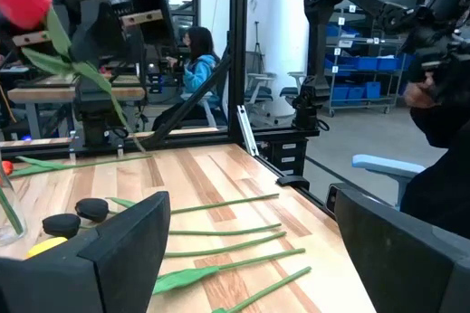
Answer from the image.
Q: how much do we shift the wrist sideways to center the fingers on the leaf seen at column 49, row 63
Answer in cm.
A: 19.4 centimetres left
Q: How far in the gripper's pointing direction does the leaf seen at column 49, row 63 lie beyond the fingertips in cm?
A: 21.1 centimetres
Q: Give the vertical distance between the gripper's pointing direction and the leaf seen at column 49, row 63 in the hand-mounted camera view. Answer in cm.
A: 4.1 centimetres up
